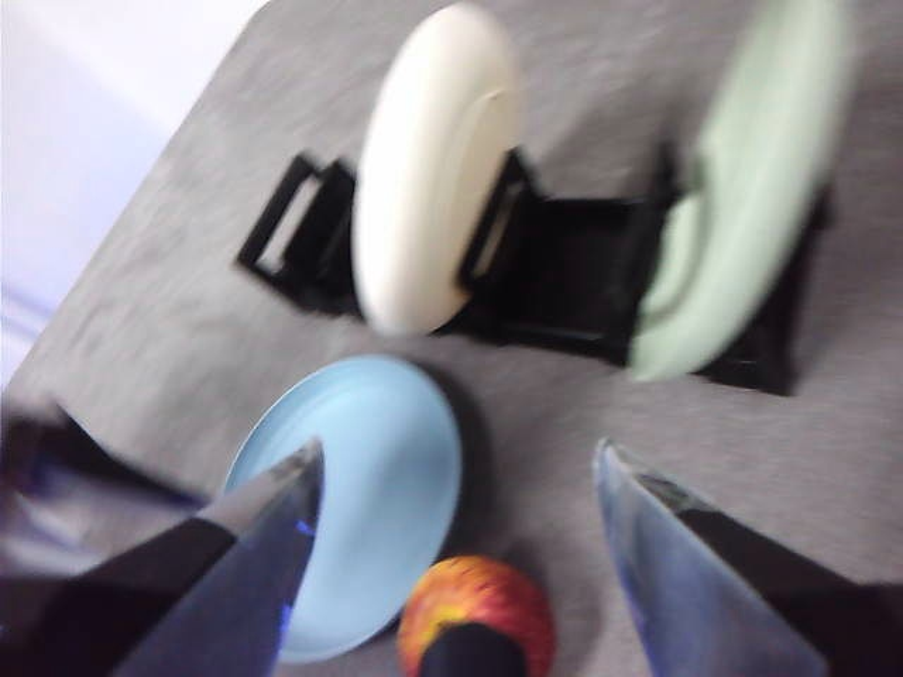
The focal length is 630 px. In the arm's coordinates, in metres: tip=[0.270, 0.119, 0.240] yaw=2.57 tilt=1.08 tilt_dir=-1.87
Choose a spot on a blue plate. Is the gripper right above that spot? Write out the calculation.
Blue plate: at (384, 422)
Going straight down, the gripper lands at: (677, 661)
Error right in the image: about -0.172 m
Error up in the image: about 0.163 m
Image right, in the arm's axes = (cos(yaw), sin(yaw)) = (cos(2.57), sin(2.57)) = (-0.841, 0.541)
Image up, in the arm's axes = (-sin(yaw), cos(yaw)) = (-0.541, -0.841)
Move = error right * image right + error up * image up = -0.172 * (-0.841, 0.541) + 0.163 * (-0.541, -0.841) = (0.056, -0.230) m
Target = tip + move = (0.270, 0.119) + (0.056, -0.230) = (0.326, -0.111) m
Distance to move = sqrt(0.056^2 + (-0.230)^2) = 0.237 m
Lined up (within 0.02 m)? 0.237 >= 0.02, so no
